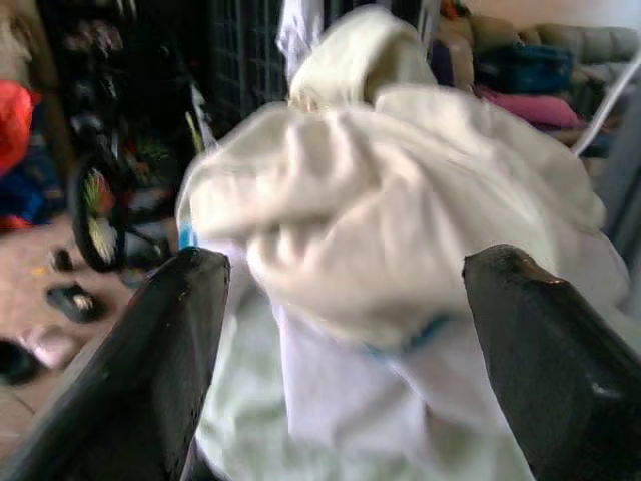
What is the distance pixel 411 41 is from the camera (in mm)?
237

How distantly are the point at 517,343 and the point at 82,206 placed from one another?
1243 millimetres

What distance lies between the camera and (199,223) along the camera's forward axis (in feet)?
0.705

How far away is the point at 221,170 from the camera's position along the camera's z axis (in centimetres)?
22.8

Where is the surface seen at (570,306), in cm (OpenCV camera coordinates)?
(4.3, 1.2, 7.0)

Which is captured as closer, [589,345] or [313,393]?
[589,345]

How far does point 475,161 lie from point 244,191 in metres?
0.113

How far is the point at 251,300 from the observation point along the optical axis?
227 mm

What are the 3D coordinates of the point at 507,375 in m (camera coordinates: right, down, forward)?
(0.040, 0.029, 0.085)

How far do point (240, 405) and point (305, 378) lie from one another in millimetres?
56

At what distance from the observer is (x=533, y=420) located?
7.5cm

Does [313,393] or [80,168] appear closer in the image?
[313,393]

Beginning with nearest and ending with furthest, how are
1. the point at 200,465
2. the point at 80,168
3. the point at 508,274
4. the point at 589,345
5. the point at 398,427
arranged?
the point at 589,345, the point at 508,274, the point at 398,427, the point at 200,465, the point at 80,168

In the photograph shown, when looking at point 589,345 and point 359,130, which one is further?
point 359,130

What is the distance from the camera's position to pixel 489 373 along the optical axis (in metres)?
0.097

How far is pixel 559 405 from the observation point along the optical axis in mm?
66

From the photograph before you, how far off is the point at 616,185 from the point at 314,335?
0.668m

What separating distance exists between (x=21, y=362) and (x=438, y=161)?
4.020 feet

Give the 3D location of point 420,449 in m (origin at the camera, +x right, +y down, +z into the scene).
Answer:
(0.044, 0.094, 0.178)

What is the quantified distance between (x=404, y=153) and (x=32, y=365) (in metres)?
1.212

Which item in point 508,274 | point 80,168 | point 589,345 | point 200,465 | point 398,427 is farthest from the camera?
point 80,168

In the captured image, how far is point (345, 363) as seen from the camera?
187 mm

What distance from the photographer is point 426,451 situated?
0.584 ft
